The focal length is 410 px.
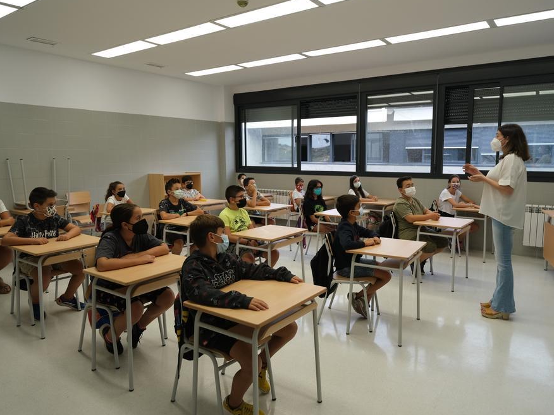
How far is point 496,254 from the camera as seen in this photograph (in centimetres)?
368

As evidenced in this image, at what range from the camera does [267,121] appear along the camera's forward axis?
920 centimetres

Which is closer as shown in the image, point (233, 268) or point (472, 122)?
point (233, 268)

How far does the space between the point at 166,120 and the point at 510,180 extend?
262 inches

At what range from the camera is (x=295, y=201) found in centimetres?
706

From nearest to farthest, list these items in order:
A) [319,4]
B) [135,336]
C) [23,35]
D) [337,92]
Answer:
1. [135,336]
2. [319,4]
3. [23,35]
4. [337,92]

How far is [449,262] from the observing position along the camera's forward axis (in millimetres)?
5731

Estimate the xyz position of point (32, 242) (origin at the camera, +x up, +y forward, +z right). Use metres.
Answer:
(-0.30, 3.67, -2.09)

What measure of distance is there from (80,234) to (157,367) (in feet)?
5.72

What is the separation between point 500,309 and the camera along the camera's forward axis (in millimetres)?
3681

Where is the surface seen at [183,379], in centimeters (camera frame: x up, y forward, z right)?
(-119, 287, -64)

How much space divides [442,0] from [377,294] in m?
3.13

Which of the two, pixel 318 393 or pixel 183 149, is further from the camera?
pixel 183 149

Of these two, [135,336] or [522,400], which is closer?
[522,400]

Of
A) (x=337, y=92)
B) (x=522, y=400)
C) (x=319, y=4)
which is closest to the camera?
(x=522, y=400)

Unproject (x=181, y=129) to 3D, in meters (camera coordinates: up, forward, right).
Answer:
(1.61, 8.59, -1.95)

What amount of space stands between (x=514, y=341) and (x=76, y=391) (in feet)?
10.9

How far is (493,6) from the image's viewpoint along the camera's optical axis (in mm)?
4090

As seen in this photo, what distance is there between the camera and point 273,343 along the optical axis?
2503mm

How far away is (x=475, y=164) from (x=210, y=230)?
5.44m

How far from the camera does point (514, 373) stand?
2.79m

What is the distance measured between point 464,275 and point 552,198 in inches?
80.4

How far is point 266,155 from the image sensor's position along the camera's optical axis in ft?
30.7
